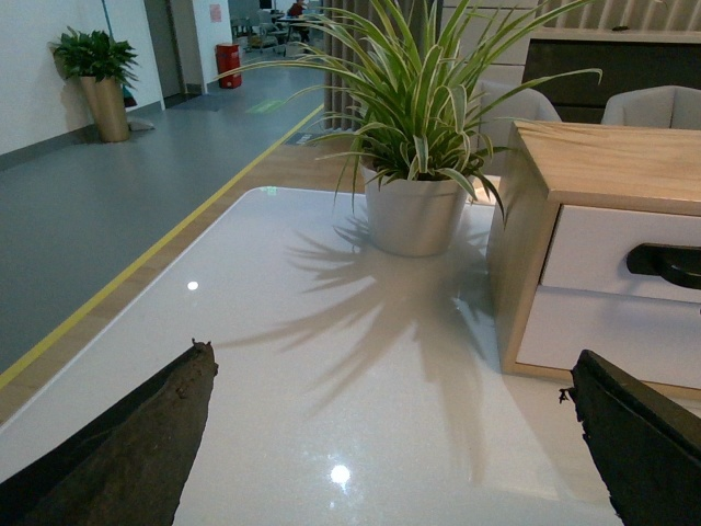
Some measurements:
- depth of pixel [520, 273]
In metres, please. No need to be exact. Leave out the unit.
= 0.43
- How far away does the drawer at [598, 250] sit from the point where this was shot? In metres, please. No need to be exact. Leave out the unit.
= 0.37
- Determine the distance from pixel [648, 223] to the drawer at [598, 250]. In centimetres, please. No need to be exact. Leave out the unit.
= 4
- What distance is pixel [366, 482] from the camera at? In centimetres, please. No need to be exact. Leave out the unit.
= 36
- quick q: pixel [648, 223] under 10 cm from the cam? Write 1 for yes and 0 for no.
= 0
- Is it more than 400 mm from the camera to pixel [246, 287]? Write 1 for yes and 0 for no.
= 1
